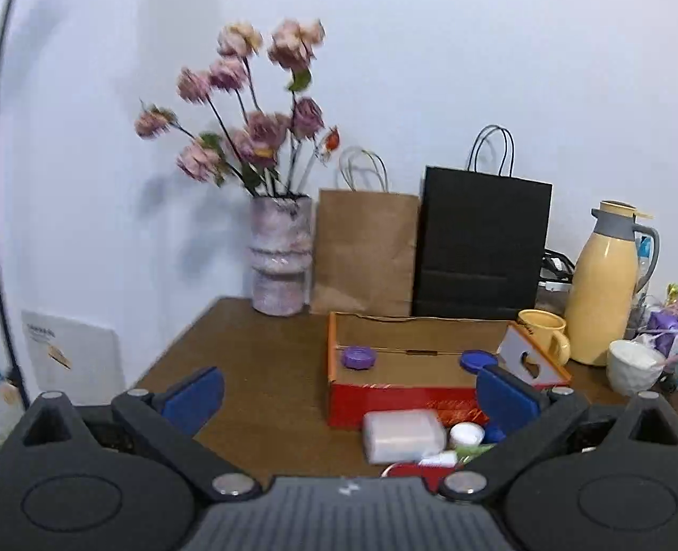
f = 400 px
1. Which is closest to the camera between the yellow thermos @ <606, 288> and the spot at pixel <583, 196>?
Should be the yellow thermos @ <606, 288>.
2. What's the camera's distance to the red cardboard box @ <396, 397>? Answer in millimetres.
It's roughly 450 millimetres from the lens.
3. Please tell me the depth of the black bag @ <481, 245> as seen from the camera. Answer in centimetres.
It's roughly 73.3 centimetres from the lens.
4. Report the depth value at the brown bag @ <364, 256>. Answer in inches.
Its depth is about 31.4 inches.
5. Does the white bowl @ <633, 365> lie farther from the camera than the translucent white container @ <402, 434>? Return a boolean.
True
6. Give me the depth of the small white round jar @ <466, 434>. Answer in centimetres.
The depth is 43.9 centimetres.
